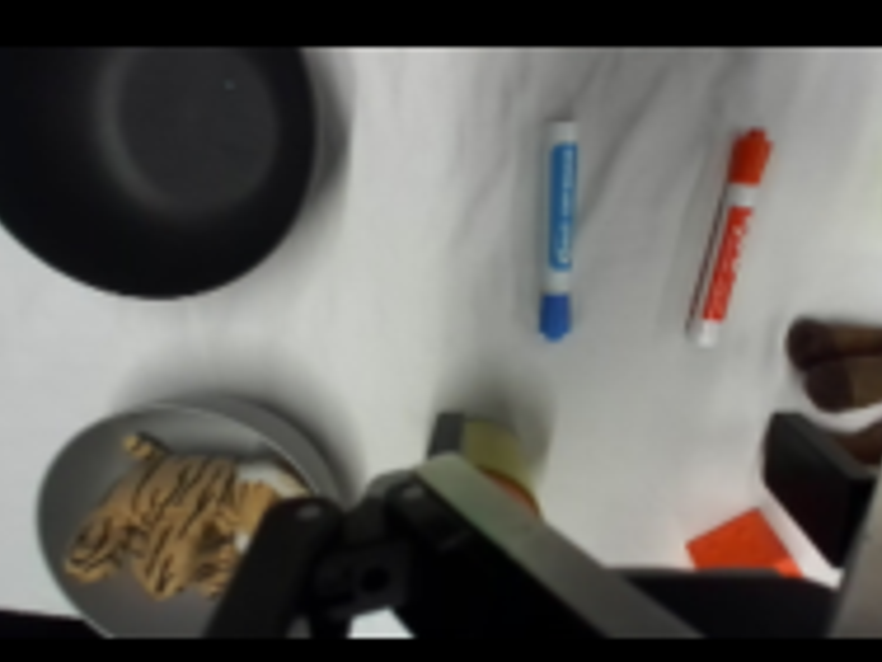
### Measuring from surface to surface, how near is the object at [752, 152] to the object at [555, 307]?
approximately 71 mm

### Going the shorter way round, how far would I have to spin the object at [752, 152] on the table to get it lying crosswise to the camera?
approximately 82°

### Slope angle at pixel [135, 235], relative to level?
approximately 61°

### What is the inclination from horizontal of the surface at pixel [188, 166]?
approximately 1°

